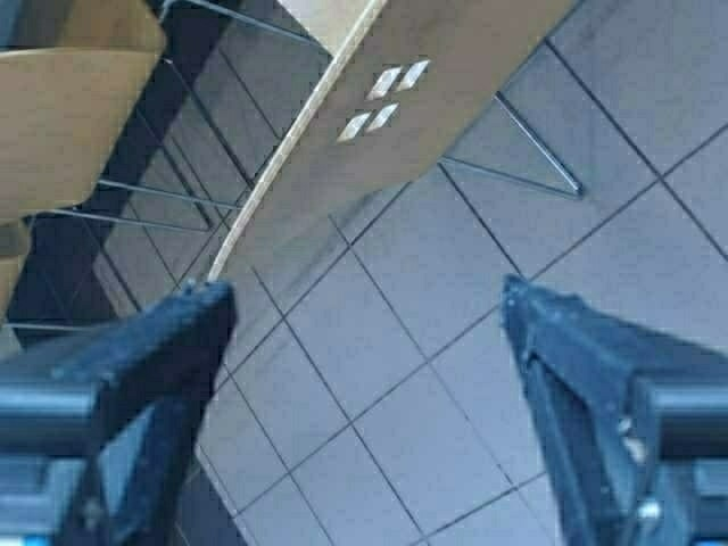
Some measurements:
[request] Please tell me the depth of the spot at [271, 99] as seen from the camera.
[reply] Around 146.1cm.
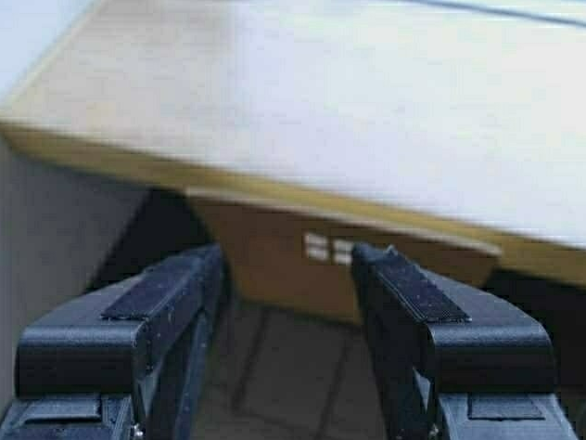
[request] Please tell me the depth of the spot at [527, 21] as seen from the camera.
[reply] Around 104.3cm.
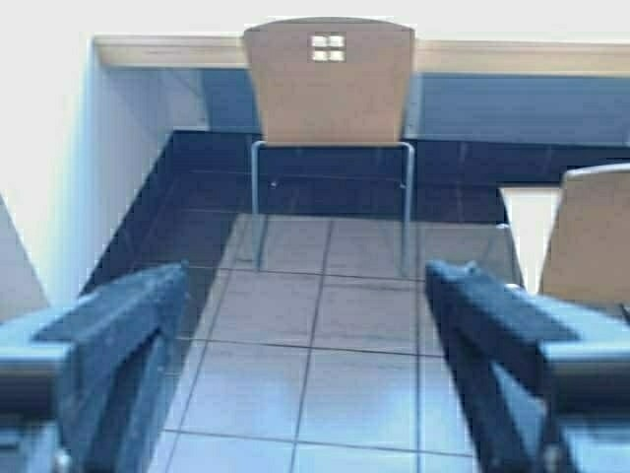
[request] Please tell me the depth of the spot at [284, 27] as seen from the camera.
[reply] Around 139.5cm.
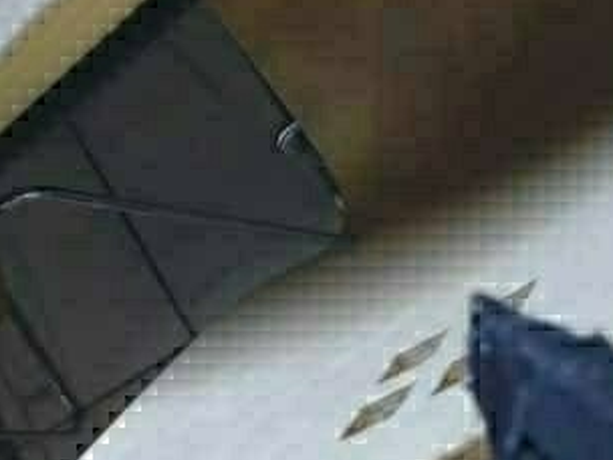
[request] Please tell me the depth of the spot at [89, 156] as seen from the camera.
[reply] Around 134.2cm.
